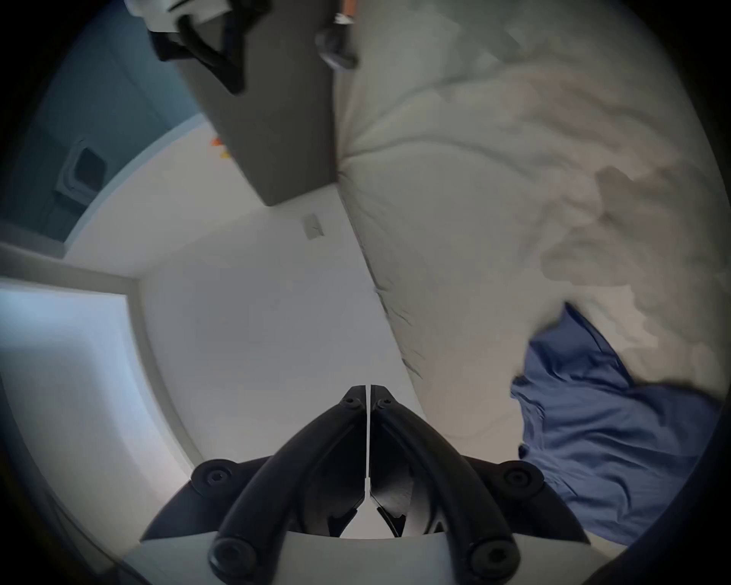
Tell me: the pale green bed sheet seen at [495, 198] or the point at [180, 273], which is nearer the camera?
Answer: pale green bed sheet seen at [495, 198]
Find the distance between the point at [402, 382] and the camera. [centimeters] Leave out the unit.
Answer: 136.7
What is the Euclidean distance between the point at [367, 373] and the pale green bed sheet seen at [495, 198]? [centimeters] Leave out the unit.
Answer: 127.5
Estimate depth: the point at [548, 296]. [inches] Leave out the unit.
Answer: 9.4
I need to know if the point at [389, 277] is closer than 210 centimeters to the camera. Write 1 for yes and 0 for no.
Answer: 1
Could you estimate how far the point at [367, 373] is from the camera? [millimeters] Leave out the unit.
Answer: 1341
